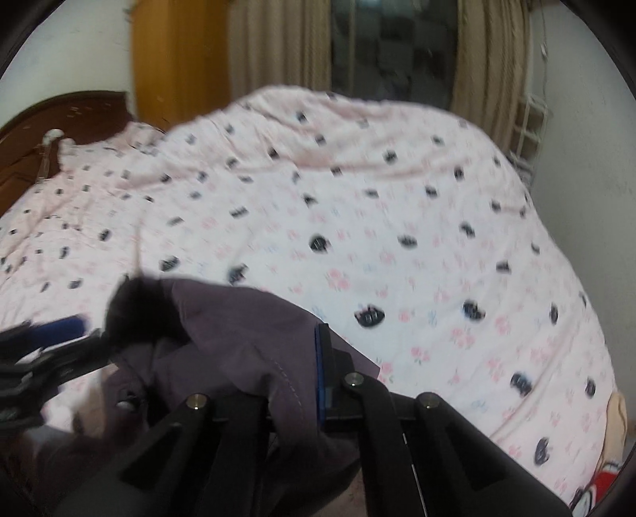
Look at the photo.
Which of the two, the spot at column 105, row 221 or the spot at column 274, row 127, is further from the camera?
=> The spot at column 274, row 127.
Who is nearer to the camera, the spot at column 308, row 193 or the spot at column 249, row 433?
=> The spot at column 249, row 433.
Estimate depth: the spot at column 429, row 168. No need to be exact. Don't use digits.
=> Eighteen inches.
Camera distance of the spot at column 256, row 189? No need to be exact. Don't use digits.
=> Nineteen inches.
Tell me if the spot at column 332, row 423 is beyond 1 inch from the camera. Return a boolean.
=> True
